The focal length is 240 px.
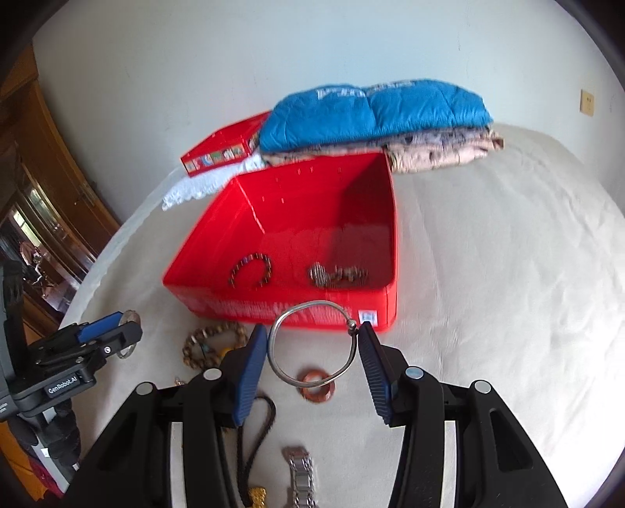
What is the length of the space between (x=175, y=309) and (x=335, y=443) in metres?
0.269

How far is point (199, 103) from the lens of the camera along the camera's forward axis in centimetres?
63.6

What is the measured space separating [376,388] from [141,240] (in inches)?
24.67

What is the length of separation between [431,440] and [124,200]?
1.652 metres

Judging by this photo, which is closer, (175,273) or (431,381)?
(431,381)

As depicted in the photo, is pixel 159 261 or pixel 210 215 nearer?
pixel 210 215

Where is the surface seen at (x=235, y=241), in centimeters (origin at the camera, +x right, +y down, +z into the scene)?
(-12.0, -3.9, 36.1)

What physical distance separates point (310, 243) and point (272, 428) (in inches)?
8.83

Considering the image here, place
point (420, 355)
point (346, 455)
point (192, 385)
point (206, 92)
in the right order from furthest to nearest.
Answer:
1. point (206, 92)
2. point (420, 355)
3. point (346, 455)
4. point (192, 385)

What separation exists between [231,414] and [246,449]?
0.535ft

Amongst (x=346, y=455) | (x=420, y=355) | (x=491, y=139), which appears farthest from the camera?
(x=491, y=139)

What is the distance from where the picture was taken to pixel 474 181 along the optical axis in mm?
309

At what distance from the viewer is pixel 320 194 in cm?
37.6

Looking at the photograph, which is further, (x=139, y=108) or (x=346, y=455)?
(x=139, y=108)

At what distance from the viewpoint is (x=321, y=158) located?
327 millimetres

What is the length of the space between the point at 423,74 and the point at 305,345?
2.355 ft

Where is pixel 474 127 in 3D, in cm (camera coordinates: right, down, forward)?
(30.6, -26.3, 32.1)

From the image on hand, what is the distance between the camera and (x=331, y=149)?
0.424 meters

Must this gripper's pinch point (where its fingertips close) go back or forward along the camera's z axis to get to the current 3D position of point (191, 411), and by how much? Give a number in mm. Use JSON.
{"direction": "back", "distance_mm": 75}

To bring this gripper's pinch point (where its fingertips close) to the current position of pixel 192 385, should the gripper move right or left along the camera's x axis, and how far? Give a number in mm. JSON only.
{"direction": "left", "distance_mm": 41}

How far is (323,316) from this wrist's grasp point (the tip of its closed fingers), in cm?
7.5

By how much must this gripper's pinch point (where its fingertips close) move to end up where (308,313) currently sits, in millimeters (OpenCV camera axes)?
(-4, 4, 75)

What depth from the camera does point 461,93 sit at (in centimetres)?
30.8

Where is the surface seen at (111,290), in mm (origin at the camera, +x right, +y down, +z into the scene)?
(-450, 53, 395)

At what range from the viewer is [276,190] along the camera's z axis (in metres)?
0.387

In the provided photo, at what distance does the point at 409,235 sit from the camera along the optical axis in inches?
10.80

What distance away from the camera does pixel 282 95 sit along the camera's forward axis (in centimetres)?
59.4
